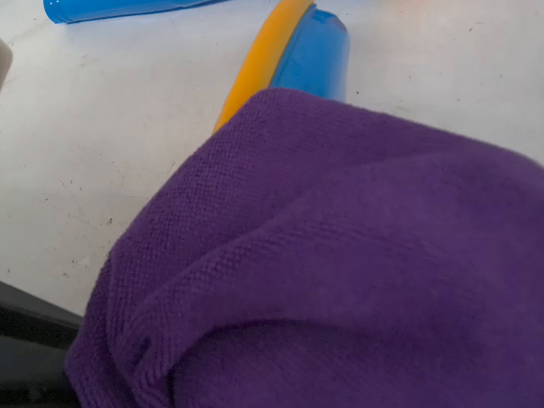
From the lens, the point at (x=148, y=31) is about 255 mm away.
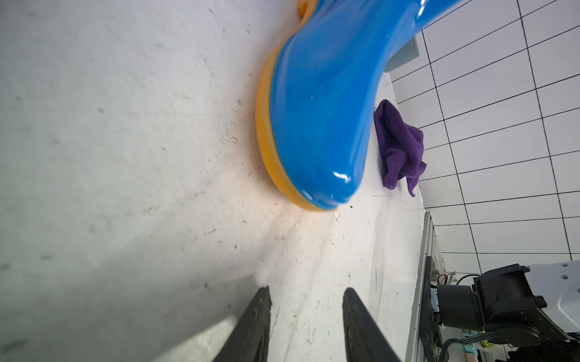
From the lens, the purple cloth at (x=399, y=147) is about 306 mm away.
